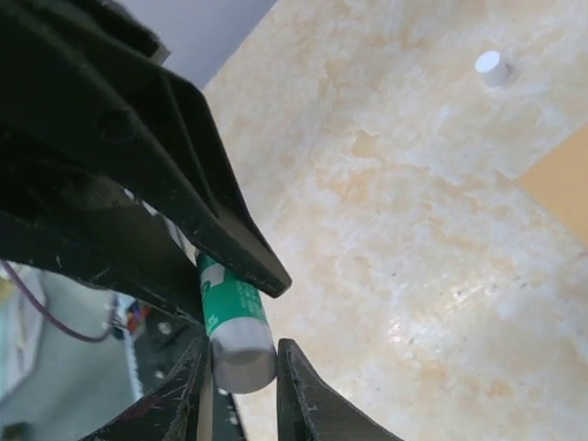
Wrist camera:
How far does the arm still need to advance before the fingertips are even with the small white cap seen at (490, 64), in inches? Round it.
12

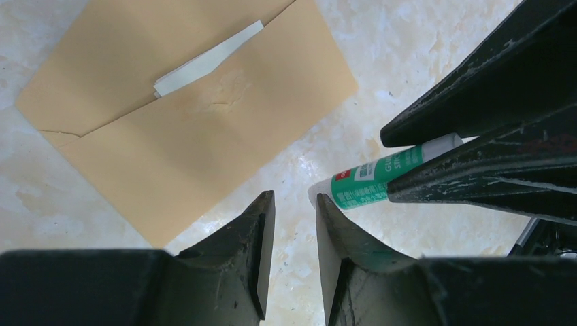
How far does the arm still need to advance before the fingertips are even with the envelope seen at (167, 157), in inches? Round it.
2

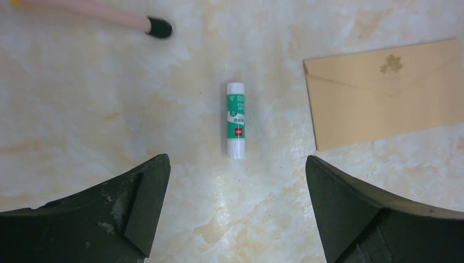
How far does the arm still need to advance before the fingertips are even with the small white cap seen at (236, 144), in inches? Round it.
3

